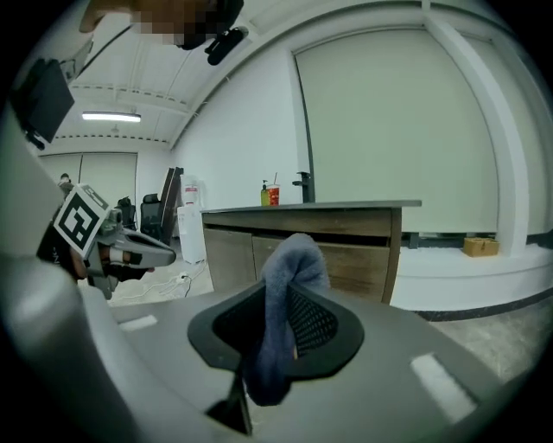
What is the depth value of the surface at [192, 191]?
It's roughly 65.4 inches from the lens.
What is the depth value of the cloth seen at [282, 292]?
It's roughly 3.6 inches from the lens.
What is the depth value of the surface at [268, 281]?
It's roughly 3.7 inches from the lens.
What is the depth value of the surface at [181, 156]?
It's roughly 95.1 inches from the lens.
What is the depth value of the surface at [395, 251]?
It's roughly 7.5 inches from the lens.
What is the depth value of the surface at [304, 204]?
It's roughly 11.4 inches from the lens.
